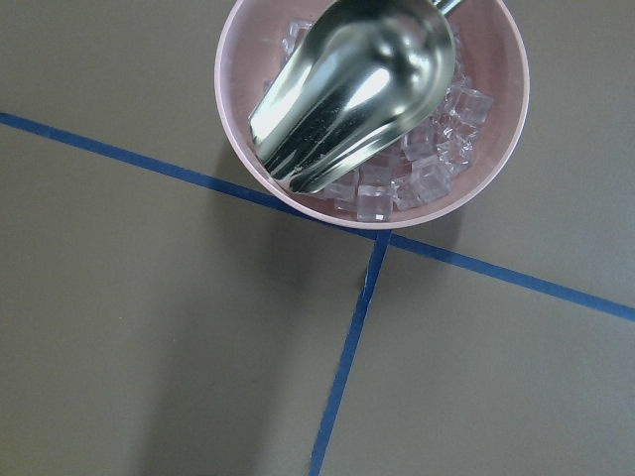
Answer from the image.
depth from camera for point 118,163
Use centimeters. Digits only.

37.9

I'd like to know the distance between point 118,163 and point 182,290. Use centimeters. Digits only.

11.9

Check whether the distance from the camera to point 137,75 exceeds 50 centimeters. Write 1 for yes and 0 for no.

0

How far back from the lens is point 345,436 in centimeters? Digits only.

35.4

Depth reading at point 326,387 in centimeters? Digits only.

35.8

